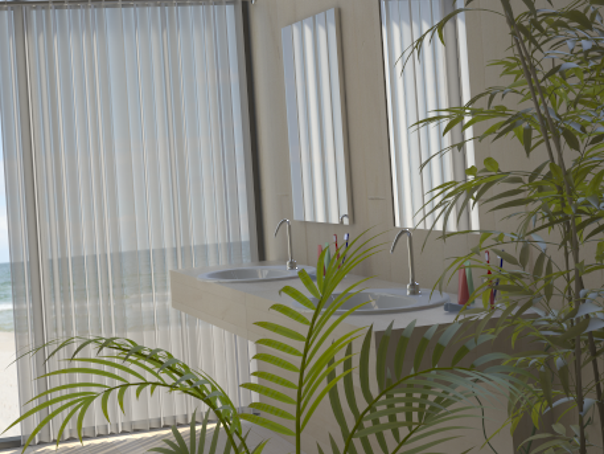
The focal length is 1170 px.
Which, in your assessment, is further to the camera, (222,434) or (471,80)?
(222,434)

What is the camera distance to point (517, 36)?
6.72ft

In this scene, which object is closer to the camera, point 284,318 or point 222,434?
point 284,318

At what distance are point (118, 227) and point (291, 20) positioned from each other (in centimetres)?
126

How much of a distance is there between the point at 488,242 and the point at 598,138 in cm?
162

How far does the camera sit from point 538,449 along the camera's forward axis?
2.35 m

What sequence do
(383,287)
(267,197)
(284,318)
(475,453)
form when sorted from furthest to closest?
1. (267,197)
2. (383,287)
3. (284,318)
4. (475,453)

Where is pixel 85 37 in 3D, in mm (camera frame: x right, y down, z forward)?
(-1023, -891, 5435)

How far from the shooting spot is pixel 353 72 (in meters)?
4.58

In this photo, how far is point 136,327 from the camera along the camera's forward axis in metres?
5.53

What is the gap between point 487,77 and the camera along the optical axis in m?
3.60

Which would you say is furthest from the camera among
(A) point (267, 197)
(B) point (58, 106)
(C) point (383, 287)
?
(A) point (267, 197)

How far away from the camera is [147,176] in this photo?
18.3 feet

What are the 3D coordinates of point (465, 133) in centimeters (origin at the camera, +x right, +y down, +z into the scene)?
(52, -30, 376)

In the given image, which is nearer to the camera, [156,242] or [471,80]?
[471,80]

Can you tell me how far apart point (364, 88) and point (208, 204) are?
4.65 ft

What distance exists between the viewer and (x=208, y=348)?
5.65 m

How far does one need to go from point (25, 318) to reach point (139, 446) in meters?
0.78

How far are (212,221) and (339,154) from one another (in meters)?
1.11

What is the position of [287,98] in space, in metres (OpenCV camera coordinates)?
(-0.07, -0.58, 5.26)

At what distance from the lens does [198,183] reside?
18.4ft

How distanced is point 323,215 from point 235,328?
718mm

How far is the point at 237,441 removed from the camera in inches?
211
